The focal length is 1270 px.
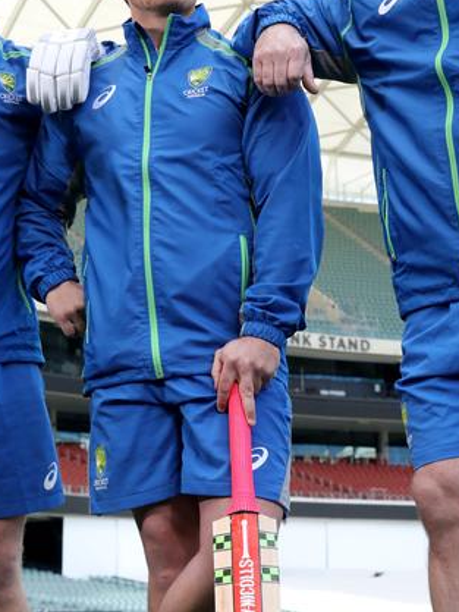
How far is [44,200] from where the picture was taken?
4167mm

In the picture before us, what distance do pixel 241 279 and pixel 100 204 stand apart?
1.74ft

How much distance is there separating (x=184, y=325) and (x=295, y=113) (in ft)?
2.42

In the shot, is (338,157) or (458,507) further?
(338,157)

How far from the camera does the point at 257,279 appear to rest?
12.1 ft

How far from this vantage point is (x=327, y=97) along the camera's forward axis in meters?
39.5

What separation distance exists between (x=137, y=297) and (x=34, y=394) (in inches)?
24.5

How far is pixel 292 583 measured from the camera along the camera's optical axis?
39981 millimetres

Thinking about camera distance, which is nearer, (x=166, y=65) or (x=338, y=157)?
(x=166, y=65)

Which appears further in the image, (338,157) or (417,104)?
(338,157)

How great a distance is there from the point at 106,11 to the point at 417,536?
2059cm

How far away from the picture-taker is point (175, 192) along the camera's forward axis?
3767mm

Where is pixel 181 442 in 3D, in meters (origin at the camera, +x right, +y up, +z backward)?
(-0.14, -0.39, -3.67)

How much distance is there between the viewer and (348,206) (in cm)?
4918

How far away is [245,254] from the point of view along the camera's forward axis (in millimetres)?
3771

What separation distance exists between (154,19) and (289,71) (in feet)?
2.08

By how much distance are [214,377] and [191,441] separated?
0.20 m

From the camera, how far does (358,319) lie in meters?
48.0

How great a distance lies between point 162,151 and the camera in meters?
3.81

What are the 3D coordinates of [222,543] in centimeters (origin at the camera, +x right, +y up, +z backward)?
(-2, -58, -315)

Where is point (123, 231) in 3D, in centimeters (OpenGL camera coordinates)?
(-32, 23, -382)

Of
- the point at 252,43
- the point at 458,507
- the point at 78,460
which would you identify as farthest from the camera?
the point at 78,460

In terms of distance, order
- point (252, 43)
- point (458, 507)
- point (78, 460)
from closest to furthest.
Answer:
point (458, 507)
point (252, 43)
point (78, 460)
